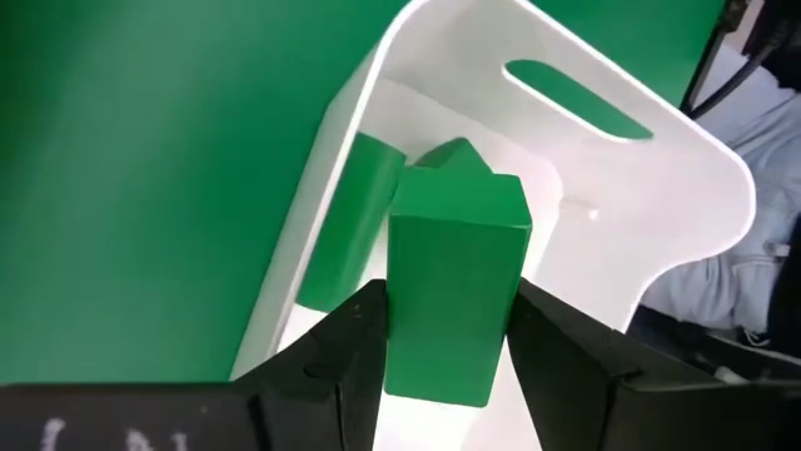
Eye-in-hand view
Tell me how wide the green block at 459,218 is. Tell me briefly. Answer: Just about 28 mm.
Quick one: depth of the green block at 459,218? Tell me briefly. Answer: Maybe 85 mm.
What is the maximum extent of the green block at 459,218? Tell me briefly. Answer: Best guess, 61 mm.
